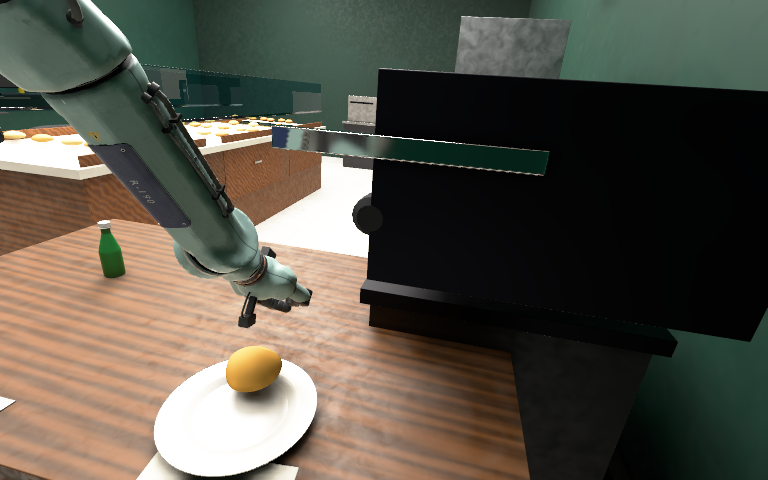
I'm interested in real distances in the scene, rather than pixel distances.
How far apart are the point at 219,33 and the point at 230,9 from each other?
0.514 metres

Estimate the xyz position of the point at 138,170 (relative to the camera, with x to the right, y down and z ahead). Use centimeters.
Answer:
(-22.7, -6.4, 34.5)

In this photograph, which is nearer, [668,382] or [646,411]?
[668,382]

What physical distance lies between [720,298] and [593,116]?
11.38 inches

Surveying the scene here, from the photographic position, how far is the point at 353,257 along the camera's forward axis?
1299mm

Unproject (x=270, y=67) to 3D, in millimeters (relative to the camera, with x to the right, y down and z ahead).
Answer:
(-2297, -3491, 7559)

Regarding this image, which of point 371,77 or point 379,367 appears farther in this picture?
point 371,77

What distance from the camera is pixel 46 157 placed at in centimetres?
211.2

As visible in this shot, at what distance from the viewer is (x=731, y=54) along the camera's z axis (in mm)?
1120

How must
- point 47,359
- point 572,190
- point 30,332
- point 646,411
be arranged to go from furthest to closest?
point 646,411
point 30,332
point 47,359
point 572,190

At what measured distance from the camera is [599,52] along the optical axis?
2.347 m

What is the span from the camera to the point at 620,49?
6.579ft

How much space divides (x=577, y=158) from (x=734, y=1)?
1247 mm

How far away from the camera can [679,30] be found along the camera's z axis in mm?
1434

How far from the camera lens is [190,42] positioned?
7544mm

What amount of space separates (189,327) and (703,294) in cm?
95.6

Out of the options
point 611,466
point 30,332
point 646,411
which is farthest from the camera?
point 611,466

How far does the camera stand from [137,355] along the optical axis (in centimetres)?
77.0

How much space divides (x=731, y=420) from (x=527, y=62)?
1.521 meters

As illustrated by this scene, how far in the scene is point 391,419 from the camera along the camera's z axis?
2.171 feet

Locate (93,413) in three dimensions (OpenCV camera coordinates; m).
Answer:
(-0.491, 0.293, 0.632)

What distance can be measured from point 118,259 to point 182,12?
825.7 cm

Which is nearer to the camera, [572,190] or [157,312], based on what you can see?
[572,190]
